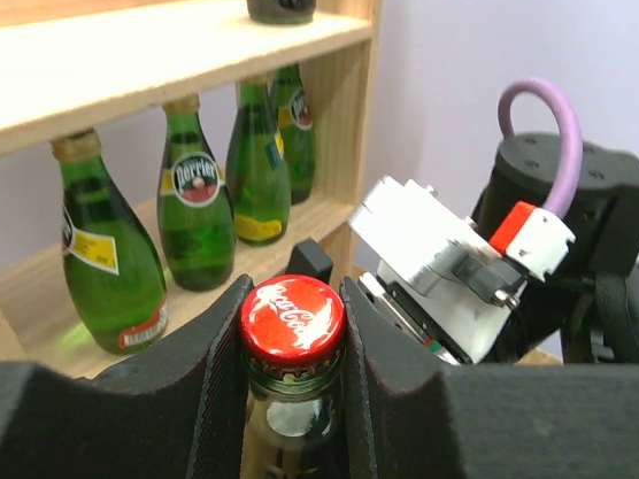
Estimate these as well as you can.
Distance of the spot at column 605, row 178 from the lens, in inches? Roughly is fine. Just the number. 8
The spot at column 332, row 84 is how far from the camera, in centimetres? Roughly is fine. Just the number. 49
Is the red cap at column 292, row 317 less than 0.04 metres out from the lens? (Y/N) N
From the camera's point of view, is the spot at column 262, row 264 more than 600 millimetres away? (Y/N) N
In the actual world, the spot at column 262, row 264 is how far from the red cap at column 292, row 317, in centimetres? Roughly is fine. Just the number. 36
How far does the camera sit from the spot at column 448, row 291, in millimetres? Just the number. 178
